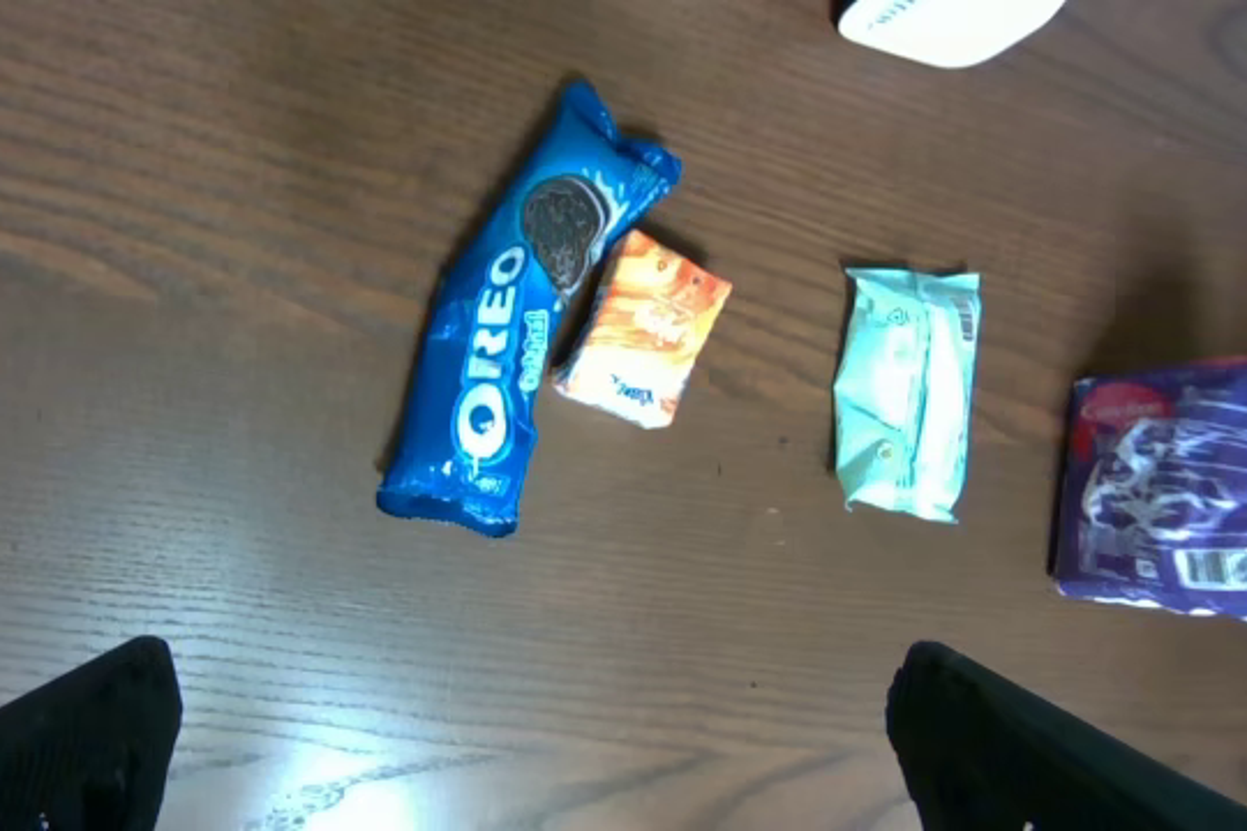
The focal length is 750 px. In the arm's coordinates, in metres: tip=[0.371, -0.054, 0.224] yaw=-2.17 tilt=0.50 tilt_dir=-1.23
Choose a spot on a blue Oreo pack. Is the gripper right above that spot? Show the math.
Blue Oreo pack: at (594, 181)
Going straight down, the gripper lands at: (357, 466)
Offset right in the picture ≈ 0.090 m
Offset up in the picture ≈ 0.118 m
Picture right, in the arm's axes = (cos(yaw), sin(yaw)) = (cos(-2.17), sin(-2.17)) = (-0.564, -0.826)
Picture up, in the arm's axes = (-sin(yaw), cos(yaw)) = (0.826, -0.564)
Move = offset right × picture right + offset up × picture up = 0.090 × (-0.564, -0.826) + 0.118 × (0.826, -0.564) = (0.047, -0.141) m
Goal = tip + move = (0.371, -0.054) + (0.047, -0.141) = (0.418, -0.195) m
Length of the move = √(0.047² + (-0.141)²) = 0.149 m
Lined up (within 0.02 m)? 0.149 ≥ 0.02, so no
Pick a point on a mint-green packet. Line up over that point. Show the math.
Mint-green packet: at (906, 377)
Going straight down, the gripper lands at: (357, 466)
Offset right in the picture ≈ 0.254 m
Offset up in the picture ≈ 0.041 m
Picture right, in the arm's axes = (cos(yaw), sin(yaw)) = (cos(-2.17), sin(-2.17)) = (-0.564, -0.826)
Picture up, in the arm's axes = (-sin(yaw), cos(yaw)) = (0.826, -0.564)
Move = offset right × picture right + offset up × picture up = 0.254 × (-0.564, -0.826) + 0.041 × (0.826, -0.564) = (-0.109, -0.233) m
Goal = tip + move = (0.371, -0.054) + (-0.109, -0.233) = (0.262, -0.287) m
Length of the move = √((-0.109)² + (-0.233)²) = 0.257 m
Lined up already (within 0.02 m)? 0.257 ≥ 0.02, so no
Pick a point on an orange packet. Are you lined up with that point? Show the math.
Orange packet: at (659, 298)
Going straight down, the gripper lands at: (357, 466)
Offset right in the picture ≈ 0.120 m
Offset up in the picture ≈ 0.072 m
Picture right, in the arm's axes = (cos(yaw), sin(yaw)) = (cos(-2.17), sin(-2.17)) = (-0.564, -0.826)
Picture up, in the arm's axes = (-sin(yaw), cos(yaw)) = (0.826, -0.564)
Move = offset right × picture right + offset up × picture up = 0.120 × (-0.564, -0.826) + 0.072 × (0.826, -0.564) = (-0.008, -0.140) m
Goal = tip + move = (0.371, -0.054) + (-0.008, -0.140) = (0.363, -0.194) m
Length of the move = √((-0.008)² + (-0.140)²) = 0.140 m
Lined up (within 0.02 m)? 0.140 ≥ 0.02, so no
